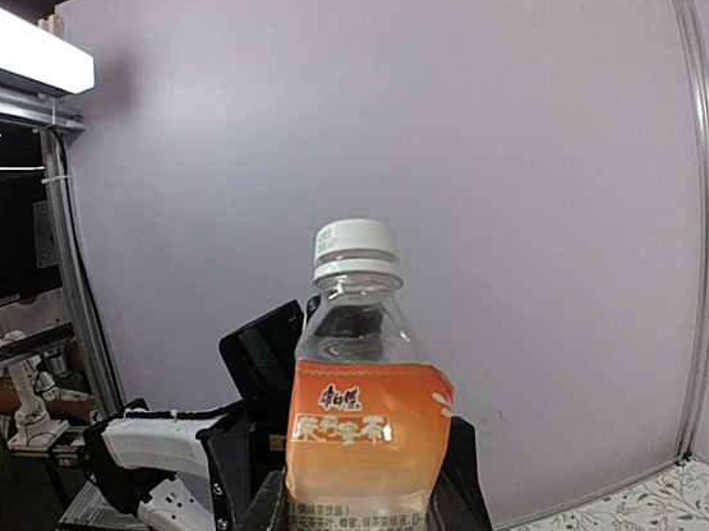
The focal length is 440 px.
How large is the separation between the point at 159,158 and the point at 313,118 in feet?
0.686

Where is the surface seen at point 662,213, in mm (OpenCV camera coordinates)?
(512, -86, 597)

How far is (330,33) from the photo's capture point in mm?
509

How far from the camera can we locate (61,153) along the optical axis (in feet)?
1.622

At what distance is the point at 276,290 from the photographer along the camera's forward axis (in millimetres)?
562

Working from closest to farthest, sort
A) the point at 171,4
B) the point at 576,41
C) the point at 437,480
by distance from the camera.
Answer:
the point at 437,480 < the point at 171,4 < the point at 576,41

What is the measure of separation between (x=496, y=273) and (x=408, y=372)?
521 mm

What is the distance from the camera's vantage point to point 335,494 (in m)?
0.081

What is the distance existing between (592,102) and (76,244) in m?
0.772

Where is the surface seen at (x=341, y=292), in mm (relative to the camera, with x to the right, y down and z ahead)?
(-4, 9, 138)

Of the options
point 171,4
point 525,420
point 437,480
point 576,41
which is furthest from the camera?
point 525,420

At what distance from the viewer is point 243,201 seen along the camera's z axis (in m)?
0.539

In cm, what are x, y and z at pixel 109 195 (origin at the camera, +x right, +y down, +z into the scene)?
(-33.2, -9.4, 52.0)

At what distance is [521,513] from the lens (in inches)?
26.28

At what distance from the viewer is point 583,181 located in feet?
1.884

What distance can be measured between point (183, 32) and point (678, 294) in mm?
891

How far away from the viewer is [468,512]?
71 millimetres

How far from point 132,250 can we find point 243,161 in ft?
0.639

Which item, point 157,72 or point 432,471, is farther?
point 157,72

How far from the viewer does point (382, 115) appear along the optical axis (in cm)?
53.5

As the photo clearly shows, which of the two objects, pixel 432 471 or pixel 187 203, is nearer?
pixel 432 471

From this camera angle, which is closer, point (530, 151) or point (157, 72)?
point (157, 72)

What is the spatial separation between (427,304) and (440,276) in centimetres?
4.2
